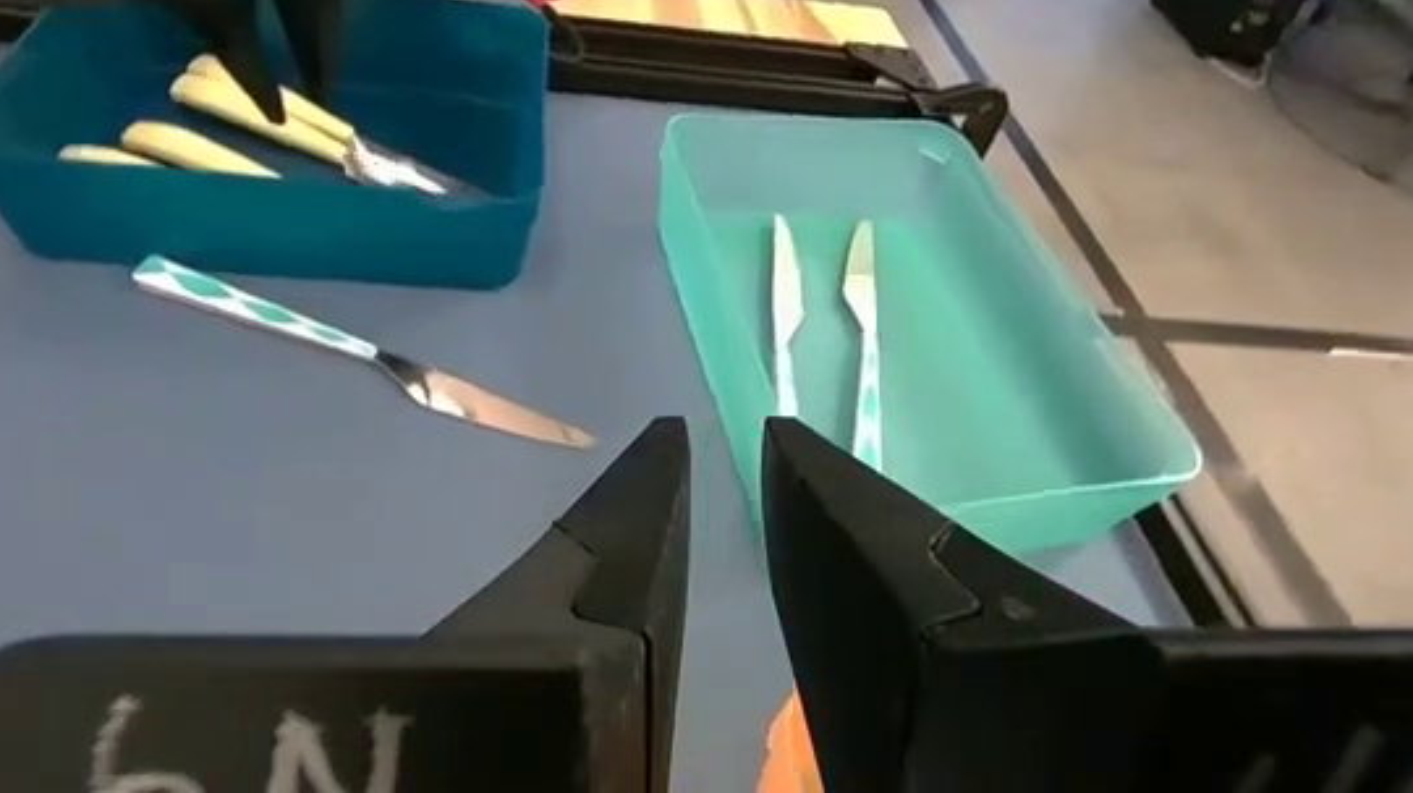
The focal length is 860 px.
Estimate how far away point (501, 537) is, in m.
0.345
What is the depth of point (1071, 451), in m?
0.421
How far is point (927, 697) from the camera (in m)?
0.061
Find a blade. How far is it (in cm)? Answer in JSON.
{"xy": [438, 388], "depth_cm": 39.0}
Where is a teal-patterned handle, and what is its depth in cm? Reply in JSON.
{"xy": [171, 281], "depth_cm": 40.0}
